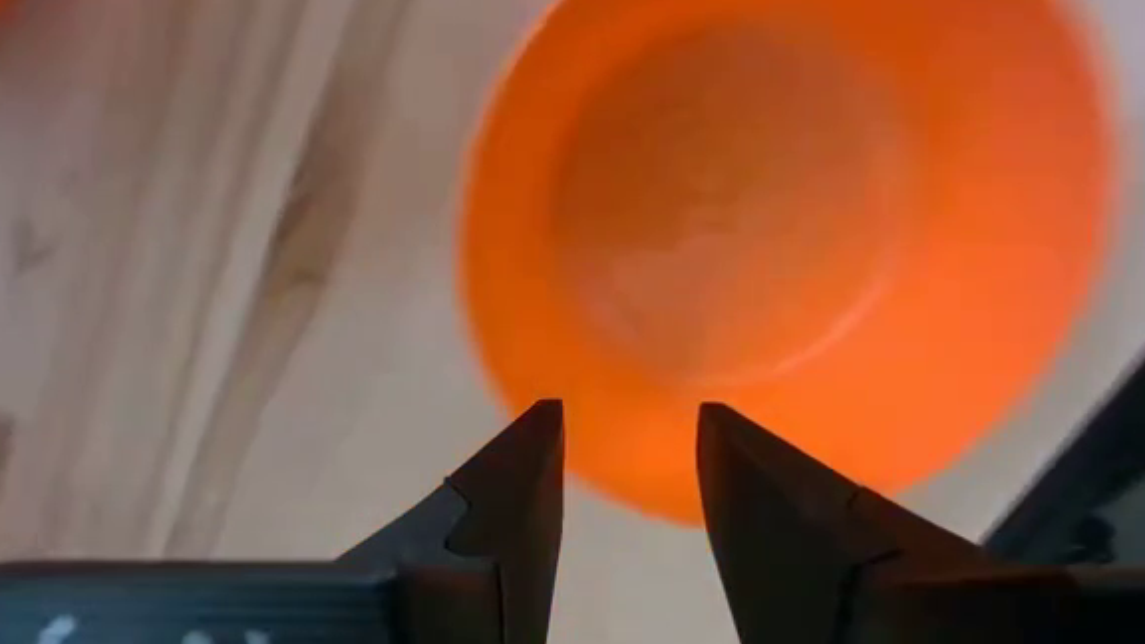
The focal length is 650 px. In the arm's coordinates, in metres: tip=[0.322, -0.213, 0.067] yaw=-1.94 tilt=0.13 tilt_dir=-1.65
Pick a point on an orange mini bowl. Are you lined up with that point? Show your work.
Orange mini bowl: pixel (788, 209)
Going straight down, the gripper lands at: (597, 331)
Gap right in the image ≈ 0.049 m
Gap up in the image ≈ 0.030 m
Image right, in the arm's axes = (cos(yaw), sin(yaw)) = (cos(-1.94), sin(-1.94)) = (-0.361, -0.933)
Image up, in the arm's axes = (-sin(yaw), cos(yaw)) = (0.933, -0.361)
Move = gap right × image right + gap up × image up = 0.049 × (-0.361, -0.933) + 0.030 × (0.933, -0.361) = (0.010, -0.057) m
New position = tip + move = (0.322, -0.213) + (0.010, -0.057) = (0.332, -0.270) m
Length of the move = √(0.010² + (-0.057)²) = 0.058 m
Lined up (within 0.02 m)? 0.058 ≥ 0.02, so no
